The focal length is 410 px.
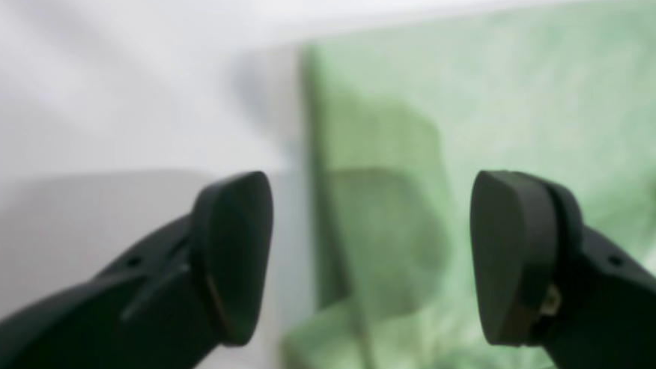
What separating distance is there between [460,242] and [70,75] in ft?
0.431

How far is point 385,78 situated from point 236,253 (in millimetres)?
74

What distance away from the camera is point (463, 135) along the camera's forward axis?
132 mm

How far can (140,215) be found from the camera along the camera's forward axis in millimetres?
139

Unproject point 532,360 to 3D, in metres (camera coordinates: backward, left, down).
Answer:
(-0.142, -0.078, 0.067)

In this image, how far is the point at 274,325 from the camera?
0.470 feet

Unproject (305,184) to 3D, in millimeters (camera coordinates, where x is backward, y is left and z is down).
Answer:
(-135, 7, 0)

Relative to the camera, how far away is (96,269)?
14.2 cm

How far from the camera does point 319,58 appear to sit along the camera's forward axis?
13.0cm

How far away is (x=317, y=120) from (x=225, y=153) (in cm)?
3.1

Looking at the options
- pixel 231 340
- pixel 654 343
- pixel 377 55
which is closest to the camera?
pixel 654 343

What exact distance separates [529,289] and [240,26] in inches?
4.25

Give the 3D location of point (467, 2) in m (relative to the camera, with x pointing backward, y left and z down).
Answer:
(-0.126, -0.043, -0.056)

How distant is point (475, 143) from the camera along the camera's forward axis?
133mm

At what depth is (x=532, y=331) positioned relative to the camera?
0.251 ft

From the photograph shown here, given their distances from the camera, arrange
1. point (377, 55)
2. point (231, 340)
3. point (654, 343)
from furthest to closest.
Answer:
point (377, 55) → point (231, 340) → point (654, 343)

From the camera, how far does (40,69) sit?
0.437 ft

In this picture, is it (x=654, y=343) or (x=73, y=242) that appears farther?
(x=73, y=242)

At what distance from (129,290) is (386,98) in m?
0.091

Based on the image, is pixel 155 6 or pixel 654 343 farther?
pixel 155 6

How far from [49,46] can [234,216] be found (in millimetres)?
87

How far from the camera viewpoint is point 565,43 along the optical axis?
128 mm

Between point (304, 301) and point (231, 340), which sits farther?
point (304, 301)
